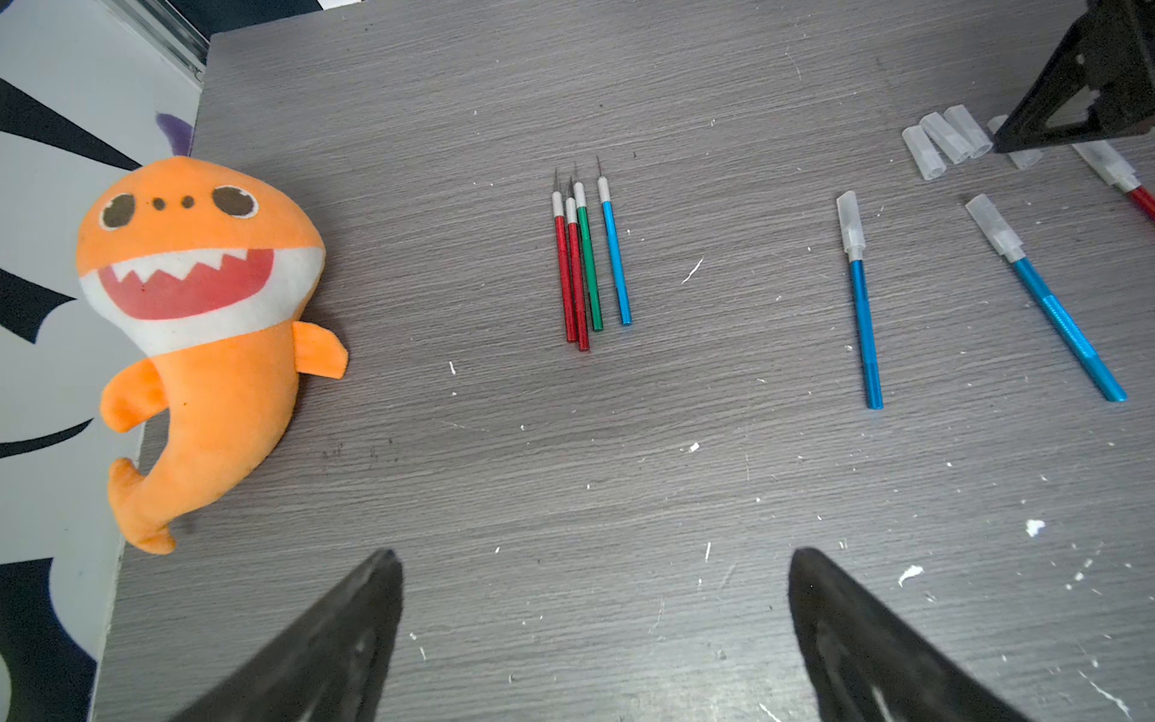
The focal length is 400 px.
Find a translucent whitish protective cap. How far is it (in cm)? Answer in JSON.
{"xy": [932, 166], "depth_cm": 28.8}
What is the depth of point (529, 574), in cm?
25.0
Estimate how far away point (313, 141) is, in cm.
37.0
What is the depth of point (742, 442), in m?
0.26
